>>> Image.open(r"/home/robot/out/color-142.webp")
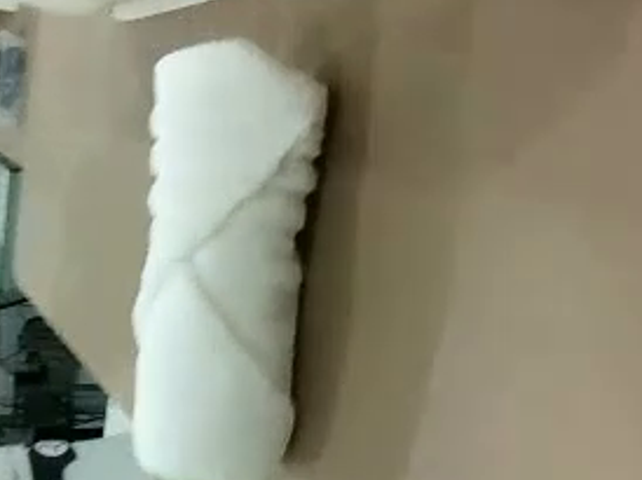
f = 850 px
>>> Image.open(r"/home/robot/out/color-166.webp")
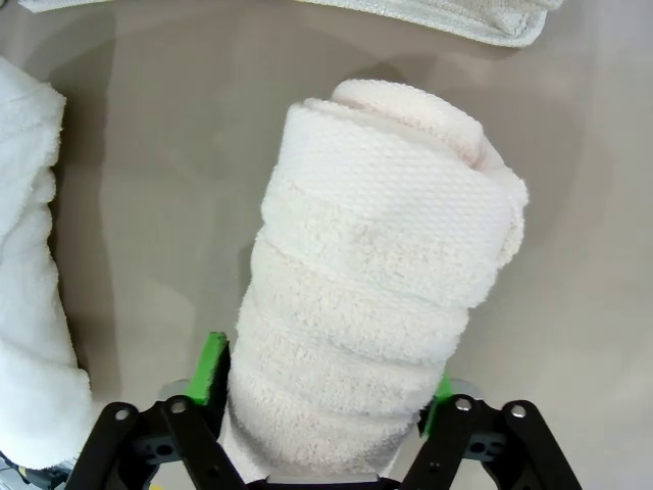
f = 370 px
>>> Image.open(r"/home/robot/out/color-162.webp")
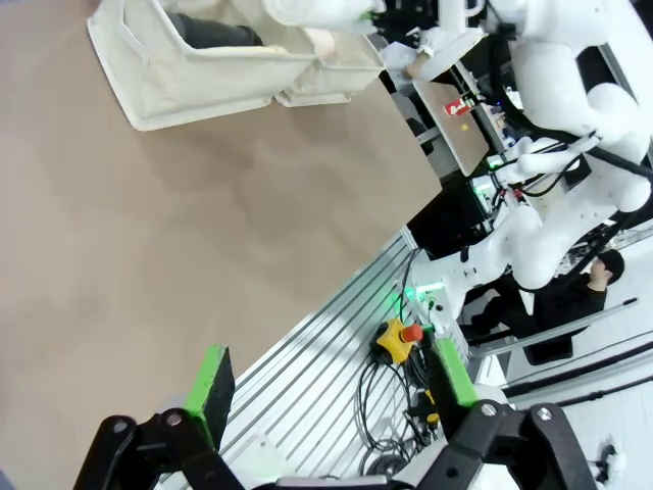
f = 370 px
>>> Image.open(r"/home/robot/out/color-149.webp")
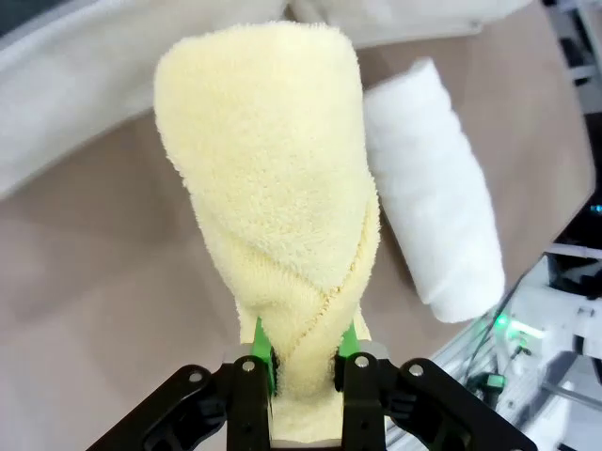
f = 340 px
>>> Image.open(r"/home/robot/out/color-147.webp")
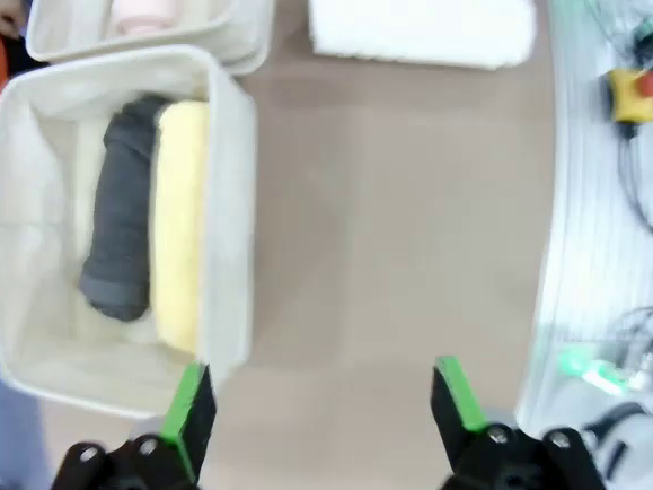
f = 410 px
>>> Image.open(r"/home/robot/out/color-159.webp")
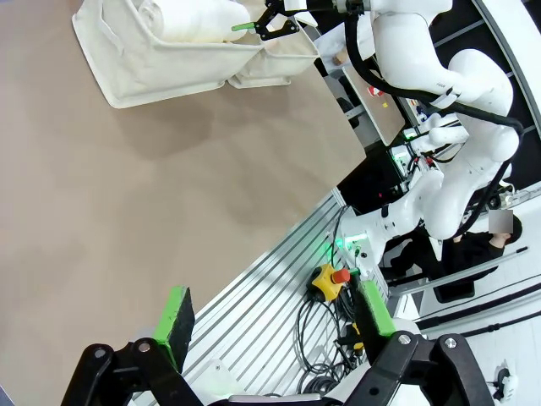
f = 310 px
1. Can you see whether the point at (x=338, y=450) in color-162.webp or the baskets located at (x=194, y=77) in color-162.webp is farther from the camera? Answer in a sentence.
Out of the point at (x=338, y=450) in color-162.webp and the baskets located at (x=194, y=77) in color-162.webp, the one further from the camera is the point at (x=338, y=450) in color-162.webp.
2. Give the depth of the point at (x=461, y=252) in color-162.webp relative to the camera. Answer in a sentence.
Along the camera's viewing axis, the point at (x=461, y=252) in color-162.webp is 38.2 inches out.
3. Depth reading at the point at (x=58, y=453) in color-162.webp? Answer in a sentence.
The point at (x=58, y=453) in color-162.webp is at a depth of 8.7 inches.
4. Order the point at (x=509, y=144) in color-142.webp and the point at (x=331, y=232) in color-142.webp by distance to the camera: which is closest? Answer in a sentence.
Of the two, the point at (x=509, y=144) in color-142.webp and the point at (x=331, y=232) in color-142.webp, the one nearest the camera is the point at (x=509, y=144) in color-142.webp.
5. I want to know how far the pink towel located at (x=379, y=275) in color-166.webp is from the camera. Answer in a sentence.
Along the camera's viewing axis, the pink towel located at (x=379, y=275) in color-166.webp is 3.3 inches out.
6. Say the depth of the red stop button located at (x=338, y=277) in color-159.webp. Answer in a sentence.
The scene depth at the red stop button located at (x=338, y=277) in color-159.webp is 31.2 inches.
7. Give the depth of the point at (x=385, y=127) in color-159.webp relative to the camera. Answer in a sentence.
Relative to the camera, the point at (x=385, y=127) in color-159.webp sits at a depth of 76.6 inches.
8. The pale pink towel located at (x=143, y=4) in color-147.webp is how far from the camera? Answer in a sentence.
The depth of the pale pink towel located at (x=143, y=4) in color-147.webp is 12.6 inches.
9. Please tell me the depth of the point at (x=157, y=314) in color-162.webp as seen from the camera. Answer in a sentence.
The distance from the camera to the point at (x=157, y=314) in color-162.webp is 13.7 inches.
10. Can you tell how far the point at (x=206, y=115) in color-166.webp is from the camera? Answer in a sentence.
In camera coordinates, the point at (x=206, y=115) in color-166.webp has a depth of 5.7 inches.
